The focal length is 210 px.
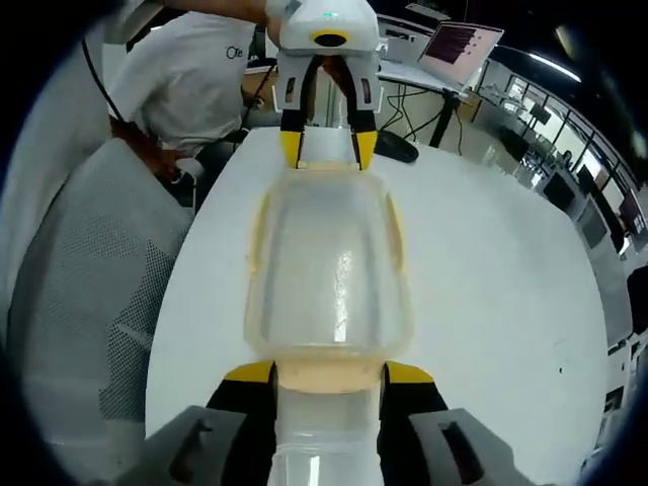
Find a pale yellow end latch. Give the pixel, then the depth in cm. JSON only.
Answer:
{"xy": [328, 381], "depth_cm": 10.7}

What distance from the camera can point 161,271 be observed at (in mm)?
205

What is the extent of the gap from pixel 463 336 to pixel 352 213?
184 mm

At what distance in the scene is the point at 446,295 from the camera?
0.214 m

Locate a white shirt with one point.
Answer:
(192, 71)

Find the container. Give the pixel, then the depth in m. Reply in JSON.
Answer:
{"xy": [329, 263], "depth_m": 0.194}

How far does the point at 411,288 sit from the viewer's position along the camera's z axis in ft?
0.710

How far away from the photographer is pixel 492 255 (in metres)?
0.250

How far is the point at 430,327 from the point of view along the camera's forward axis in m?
0.194

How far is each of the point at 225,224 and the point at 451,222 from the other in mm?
313

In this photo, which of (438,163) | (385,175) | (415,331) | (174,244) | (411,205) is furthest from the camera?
(438,163)

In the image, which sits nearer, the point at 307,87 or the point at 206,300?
the point at 307,87

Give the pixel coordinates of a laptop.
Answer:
(461,41)

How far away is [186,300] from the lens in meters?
0.191

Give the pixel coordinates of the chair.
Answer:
(81, 304)

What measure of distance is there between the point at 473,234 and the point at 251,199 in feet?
1.073

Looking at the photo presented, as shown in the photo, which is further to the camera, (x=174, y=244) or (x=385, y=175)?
(x=385, y=175)

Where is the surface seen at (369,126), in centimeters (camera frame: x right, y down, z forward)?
(4.2, -12.6, 17.2)

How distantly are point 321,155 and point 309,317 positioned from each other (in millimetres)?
274

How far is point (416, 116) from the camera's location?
7.409ft

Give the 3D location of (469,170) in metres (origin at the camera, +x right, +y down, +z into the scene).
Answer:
(0.324, -0.197, 0.370)

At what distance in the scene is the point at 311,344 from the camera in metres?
0.160
